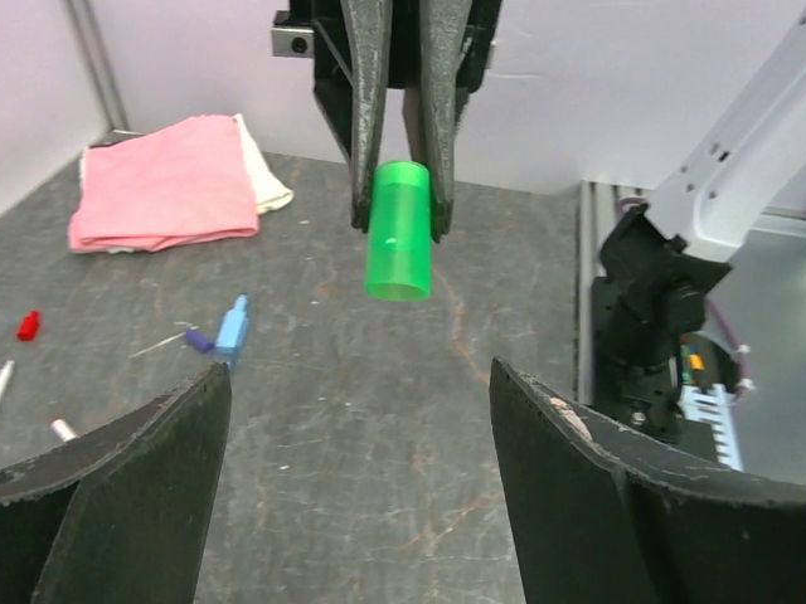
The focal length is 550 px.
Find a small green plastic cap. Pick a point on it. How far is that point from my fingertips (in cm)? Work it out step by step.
Where the fingertips would meet: at (359, 372), depth ~ 14.9 cm
Small green plastic cap: at (399, 219), depth ~ 13.0 cm
Forward = object depth - fingertip depth = 13.0 - 14.9 = -1.9 cm
Right of the fingertips ~ 1.0 cm
Down from the fingertips ~ -3.9 cm
Straight-line distance = sqrt(forward**2 + right**2 + down**2) = sqrt((-1.9)**2 + 1.0**2 + (-3.9)**2) = 4.5 cm
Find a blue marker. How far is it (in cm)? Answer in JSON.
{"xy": [233, 326], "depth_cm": 53.5}
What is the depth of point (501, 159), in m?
0.753
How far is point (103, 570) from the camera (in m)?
0.075
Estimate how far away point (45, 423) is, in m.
0.469
